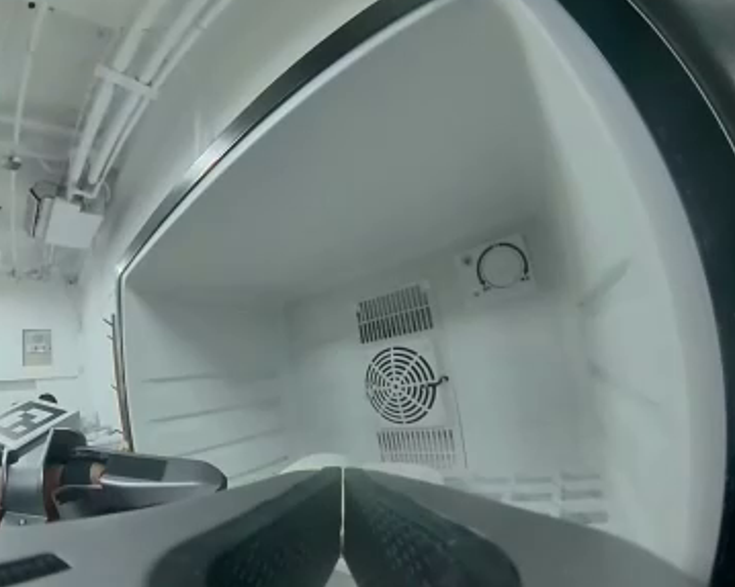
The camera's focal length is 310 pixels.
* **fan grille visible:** yes
